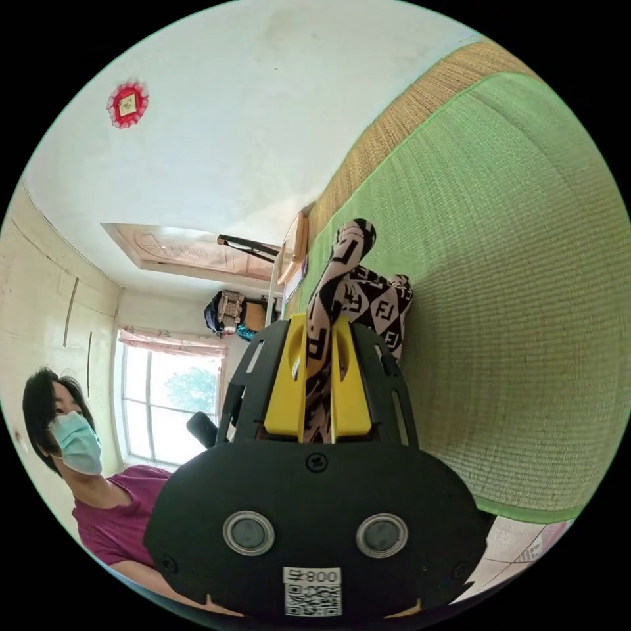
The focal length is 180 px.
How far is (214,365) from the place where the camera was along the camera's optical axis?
352.5cm

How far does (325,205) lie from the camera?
892mm

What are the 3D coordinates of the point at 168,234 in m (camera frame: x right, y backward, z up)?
(-1.581, -1.431, 0.907)

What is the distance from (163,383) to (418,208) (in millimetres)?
4785

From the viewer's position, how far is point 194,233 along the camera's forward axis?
57.83 inches

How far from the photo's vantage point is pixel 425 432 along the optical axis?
0.259 meters

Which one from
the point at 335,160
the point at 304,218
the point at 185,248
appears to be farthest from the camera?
the point at 185,248

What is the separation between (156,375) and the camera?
298.0 centimetres

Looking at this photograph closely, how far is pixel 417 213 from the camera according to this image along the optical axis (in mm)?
349

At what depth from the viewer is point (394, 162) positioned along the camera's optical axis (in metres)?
0.402

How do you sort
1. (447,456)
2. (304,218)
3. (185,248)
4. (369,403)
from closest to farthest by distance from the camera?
(369,403) < (447,456) < (304,218) < (185,248)

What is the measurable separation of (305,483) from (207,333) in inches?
157.45

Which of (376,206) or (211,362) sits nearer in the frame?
(376,206)

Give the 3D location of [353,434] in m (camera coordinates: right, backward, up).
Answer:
(0.013, -0.060, -0.042)

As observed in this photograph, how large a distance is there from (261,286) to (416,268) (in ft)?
8.623

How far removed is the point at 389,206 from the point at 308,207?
86.1cm

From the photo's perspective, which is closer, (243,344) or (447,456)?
(447,456)

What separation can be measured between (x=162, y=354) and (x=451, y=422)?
15.029 feet

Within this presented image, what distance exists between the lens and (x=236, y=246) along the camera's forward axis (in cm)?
158.6

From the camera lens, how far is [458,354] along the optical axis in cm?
23.8

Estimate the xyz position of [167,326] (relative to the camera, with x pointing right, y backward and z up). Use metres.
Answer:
(-3.043, -2.993, -0.099)

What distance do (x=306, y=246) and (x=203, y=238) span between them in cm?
128.1
